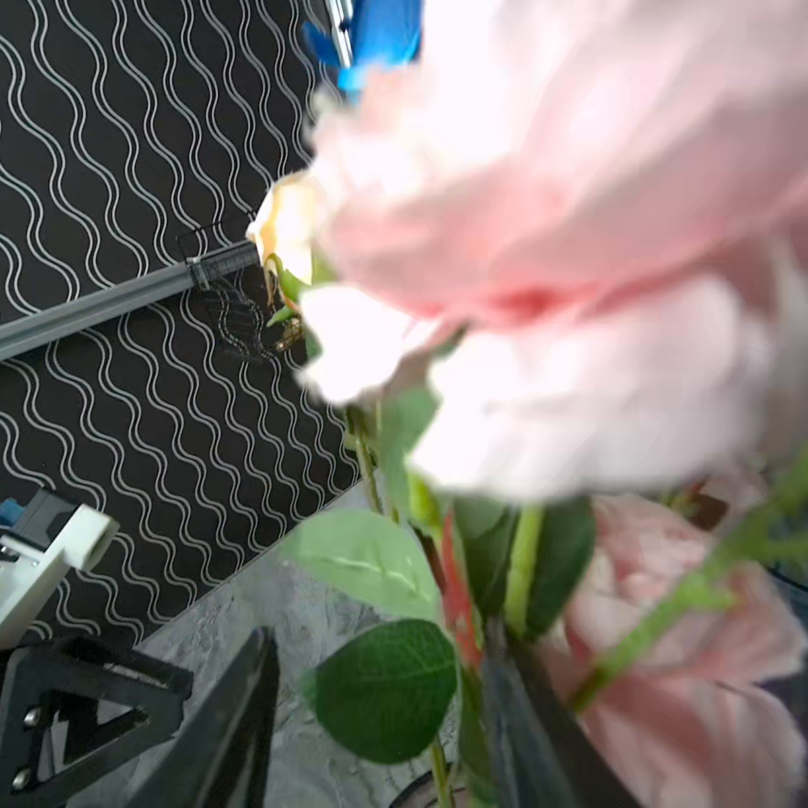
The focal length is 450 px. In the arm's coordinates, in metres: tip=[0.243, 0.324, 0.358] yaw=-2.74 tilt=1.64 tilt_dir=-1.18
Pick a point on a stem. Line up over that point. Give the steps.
Stem: at (516, 615)
Going straight down, the gripper lands at: (386, 654)
Offset right in the image ~ 0.028 m
Offset up in the image ~ 0.003 m
Image right, in the arm's axes = (cos(yaw), sin(yaw)) = (cos(-2.74), sin(-2.74)) = (-0.920, -0.391)
Image up, in the arm's axes = (-sin(yaw), cos(yaw)) = (0.391, -0.920)
Move = offset right * image right + offset up * image up = 0.028 * (-0.920, -0.391) + 0.003 * (0.391, -0.920) = (-0.025, -0.014) m
Goal = tip + move = (0.243, 0.324) + (-0.025, -0.014) = (0.218, 0.310) m
Length of the move = sqrt((-0.025)**2 + (-0.014)**2) = 0.029 m
Lined up before the move (within 0.02 m)? 0.029 >= 0.02, so no
